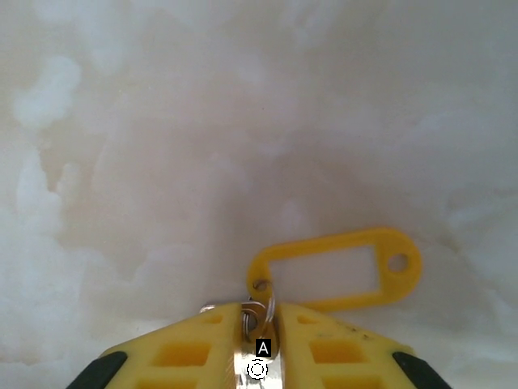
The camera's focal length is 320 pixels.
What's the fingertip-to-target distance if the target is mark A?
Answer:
2 cm
